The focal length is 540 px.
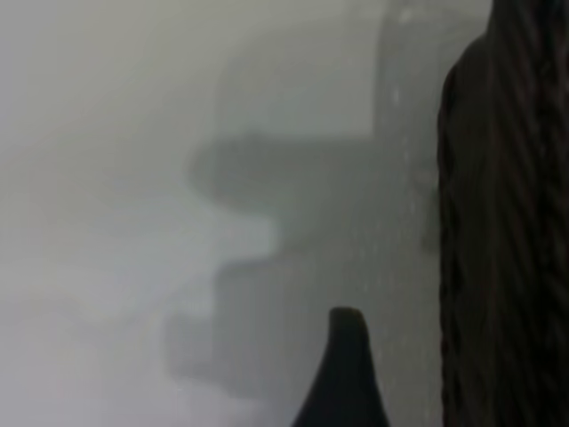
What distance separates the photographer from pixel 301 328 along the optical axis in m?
0.203

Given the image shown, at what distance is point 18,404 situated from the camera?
202mm

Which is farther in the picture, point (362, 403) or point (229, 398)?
point (229, 398)

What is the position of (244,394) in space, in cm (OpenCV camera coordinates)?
(-1.7, 6.4, 20.1)

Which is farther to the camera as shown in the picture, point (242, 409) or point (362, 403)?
point (242, 409)

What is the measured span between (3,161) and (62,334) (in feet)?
0.229

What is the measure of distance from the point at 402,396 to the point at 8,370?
0.477 ft

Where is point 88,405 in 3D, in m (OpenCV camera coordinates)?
(-0.074, 0.068, 0.201)

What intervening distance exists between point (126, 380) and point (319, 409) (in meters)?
0.136

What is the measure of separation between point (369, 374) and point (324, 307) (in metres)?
0.107

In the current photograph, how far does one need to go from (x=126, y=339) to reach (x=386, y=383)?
0.097 m

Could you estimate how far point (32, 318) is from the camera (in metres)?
0.204

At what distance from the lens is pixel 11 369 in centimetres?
20.3

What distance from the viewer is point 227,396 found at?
20.1 centimetres

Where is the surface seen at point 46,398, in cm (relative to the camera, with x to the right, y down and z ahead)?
(-9.0, 6.6, 20.2)

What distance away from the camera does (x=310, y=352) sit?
202mm

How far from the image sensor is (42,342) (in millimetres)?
203

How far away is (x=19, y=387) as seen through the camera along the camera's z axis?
0.664ft

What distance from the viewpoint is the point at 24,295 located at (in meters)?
0.205

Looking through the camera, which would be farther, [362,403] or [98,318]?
[98,318]
